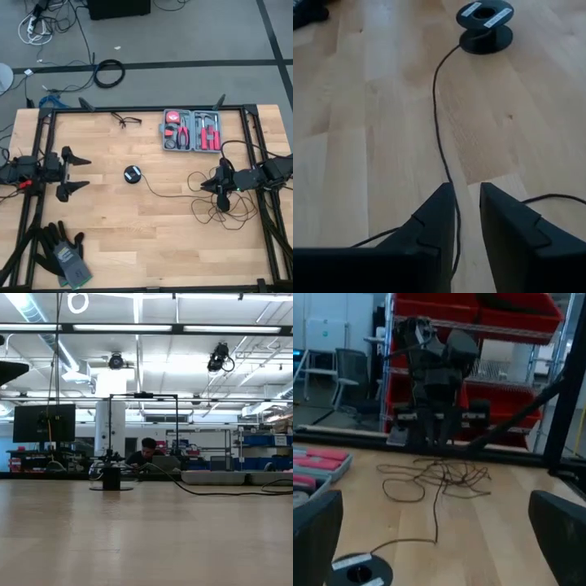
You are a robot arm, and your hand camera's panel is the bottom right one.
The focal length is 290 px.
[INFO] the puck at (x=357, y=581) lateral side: Left.
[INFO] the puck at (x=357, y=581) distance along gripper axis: 12.6 centimeters.
